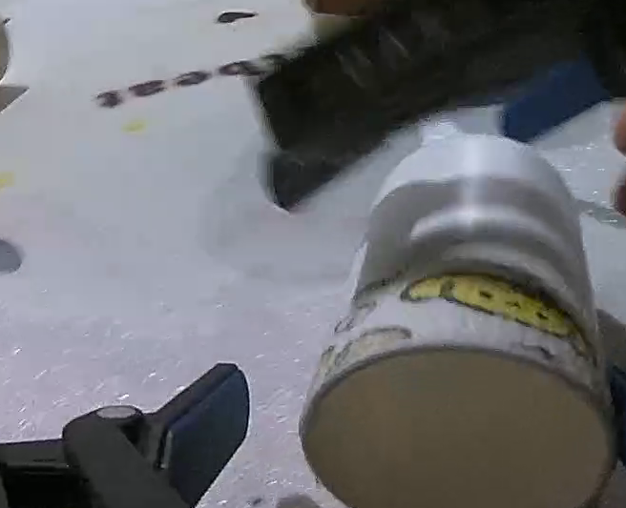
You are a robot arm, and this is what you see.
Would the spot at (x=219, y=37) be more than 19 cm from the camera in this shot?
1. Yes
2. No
1
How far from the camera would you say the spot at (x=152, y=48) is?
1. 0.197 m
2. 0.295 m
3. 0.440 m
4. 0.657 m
3
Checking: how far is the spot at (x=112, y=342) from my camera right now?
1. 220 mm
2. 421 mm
1
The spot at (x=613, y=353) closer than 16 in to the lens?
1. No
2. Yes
2
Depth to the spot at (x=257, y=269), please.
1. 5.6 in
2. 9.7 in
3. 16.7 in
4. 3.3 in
2
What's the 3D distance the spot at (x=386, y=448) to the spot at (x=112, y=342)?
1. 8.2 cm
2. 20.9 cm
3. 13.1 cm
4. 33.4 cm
3
